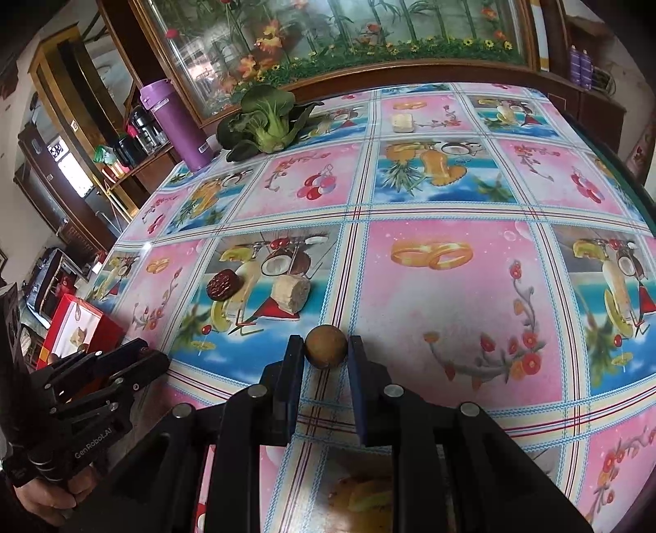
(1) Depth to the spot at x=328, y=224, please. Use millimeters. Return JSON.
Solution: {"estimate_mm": 198}
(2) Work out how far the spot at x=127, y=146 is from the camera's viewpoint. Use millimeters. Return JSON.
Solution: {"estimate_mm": 1109}
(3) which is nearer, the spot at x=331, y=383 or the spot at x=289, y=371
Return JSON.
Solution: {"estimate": "spot at x=289, y=371"}
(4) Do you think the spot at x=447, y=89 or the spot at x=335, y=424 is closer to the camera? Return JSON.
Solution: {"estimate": "spot at x=335, y=424"}
